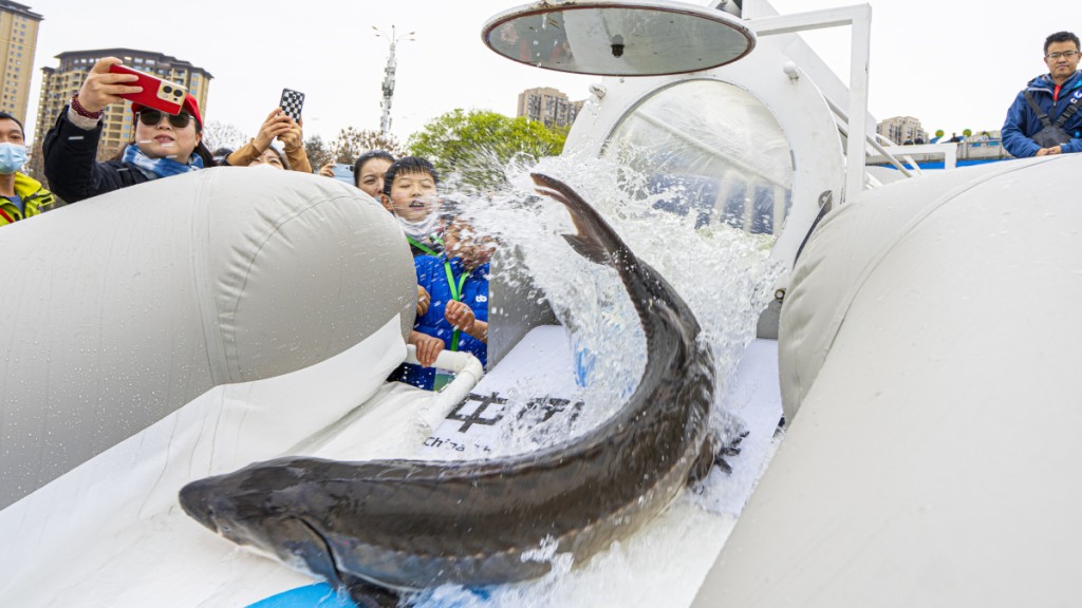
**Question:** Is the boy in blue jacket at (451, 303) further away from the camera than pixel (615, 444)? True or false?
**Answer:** True.

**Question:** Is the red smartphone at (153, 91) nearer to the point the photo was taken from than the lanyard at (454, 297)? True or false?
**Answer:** True.

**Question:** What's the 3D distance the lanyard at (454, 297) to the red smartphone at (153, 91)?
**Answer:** 902 mm.

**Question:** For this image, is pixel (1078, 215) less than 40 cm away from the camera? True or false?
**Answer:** False.

